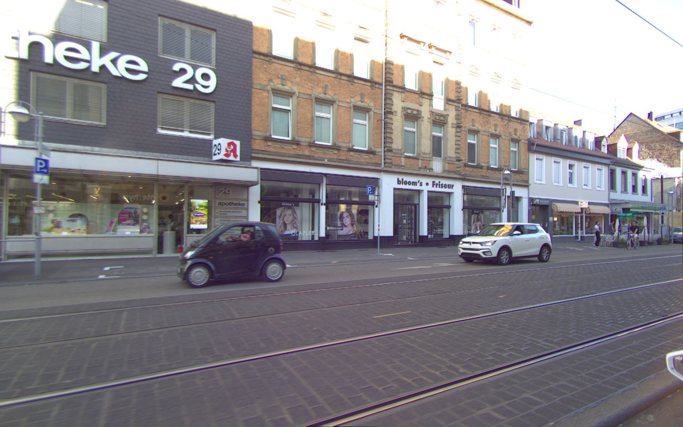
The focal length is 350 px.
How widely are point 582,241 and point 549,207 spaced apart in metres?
3.40

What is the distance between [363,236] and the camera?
63.8 ft

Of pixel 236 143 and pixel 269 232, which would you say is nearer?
pixel 269 232

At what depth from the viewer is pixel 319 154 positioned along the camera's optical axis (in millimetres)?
17943

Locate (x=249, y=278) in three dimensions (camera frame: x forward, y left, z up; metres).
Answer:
(9.21, 2.48, -1.56)

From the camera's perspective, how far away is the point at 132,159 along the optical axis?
1239cm

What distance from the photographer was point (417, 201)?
2142 cm

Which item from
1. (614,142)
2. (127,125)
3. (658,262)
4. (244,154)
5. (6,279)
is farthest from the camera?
(614,142)

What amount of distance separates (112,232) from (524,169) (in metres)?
26.6

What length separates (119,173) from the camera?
12.3 meters

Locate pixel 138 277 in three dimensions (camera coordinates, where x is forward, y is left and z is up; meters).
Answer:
(9.61, 5.65, -1.61)

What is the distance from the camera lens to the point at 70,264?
11630mm

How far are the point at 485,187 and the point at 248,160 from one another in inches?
641

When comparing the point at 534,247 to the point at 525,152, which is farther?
the point at 525,152

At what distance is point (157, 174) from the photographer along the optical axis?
1283 centimetres

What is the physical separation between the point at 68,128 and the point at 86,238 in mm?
3896

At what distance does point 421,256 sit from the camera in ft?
50.5

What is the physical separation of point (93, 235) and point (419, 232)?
53.2 ft

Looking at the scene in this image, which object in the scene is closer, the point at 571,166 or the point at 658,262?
the point at 658,262

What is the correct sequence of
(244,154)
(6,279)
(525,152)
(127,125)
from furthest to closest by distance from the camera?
(525,152) → (244,154) → (127,125) → (6,279)

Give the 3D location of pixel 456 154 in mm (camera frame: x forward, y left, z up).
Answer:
(22600, -7257, 3783)

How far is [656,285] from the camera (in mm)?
7619

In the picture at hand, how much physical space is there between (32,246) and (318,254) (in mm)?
10313
